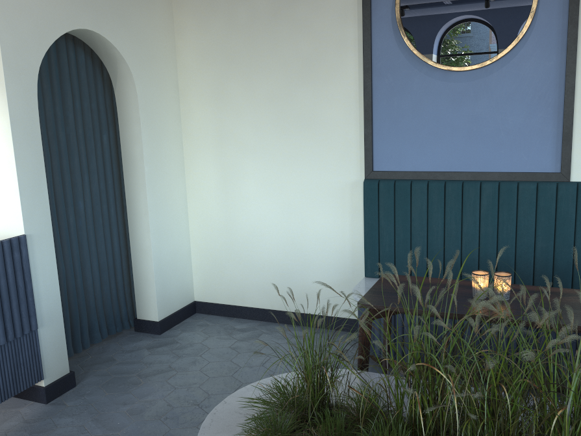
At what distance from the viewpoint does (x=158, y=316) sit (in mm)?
4386

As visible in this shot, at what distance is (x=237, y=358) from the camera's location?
12.8 ft

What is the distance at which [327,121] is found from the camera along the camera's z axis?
4.07 meters

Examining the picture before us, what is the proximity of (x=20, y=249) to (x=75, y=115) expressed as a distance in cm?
117

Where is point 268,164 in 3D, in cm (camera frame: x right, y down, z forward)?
(-17, -40, 432)

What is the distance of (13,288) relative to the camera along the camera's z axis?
3.15 m

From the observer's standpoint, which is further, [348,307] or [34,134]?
[348,307]

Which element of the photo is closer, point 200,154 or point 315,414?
point 315,414

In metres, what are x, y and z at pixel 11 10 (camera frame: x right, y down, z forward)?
(-1.49, -1.11, 3.10)

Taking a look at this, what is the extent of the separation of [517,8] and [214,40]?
6.93 feet

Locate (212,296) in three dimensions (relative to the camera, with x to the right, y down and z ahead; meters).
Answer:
(-0.64, 0.65, 4.76)

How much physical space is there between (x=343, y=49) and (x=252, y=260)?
68.4 inches

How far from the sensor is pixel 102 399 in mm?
3433

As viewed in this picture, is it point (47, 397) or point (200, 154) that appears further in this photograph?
point (200, 154)

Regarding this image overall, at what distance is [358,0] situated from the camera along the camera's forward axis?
12.6ft

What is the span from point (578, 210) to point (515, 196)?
14.4 inches

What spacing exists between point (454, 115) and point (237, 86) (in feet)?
5.24

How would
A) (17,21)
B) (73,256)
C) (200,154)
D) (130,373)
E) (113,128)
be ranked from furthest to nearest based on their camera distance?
(200,154) → (113,128) → (73,256) → (130,373) → (17,21)

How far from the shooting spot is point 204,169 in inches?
179

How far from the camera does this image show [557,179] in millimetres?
3517

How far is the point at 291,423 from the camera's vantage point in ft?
6.64

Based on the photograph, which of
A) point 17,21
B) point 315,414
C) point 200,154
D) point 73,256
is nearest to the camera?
point 315,414

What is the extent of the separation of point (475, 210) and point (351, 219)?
874mm
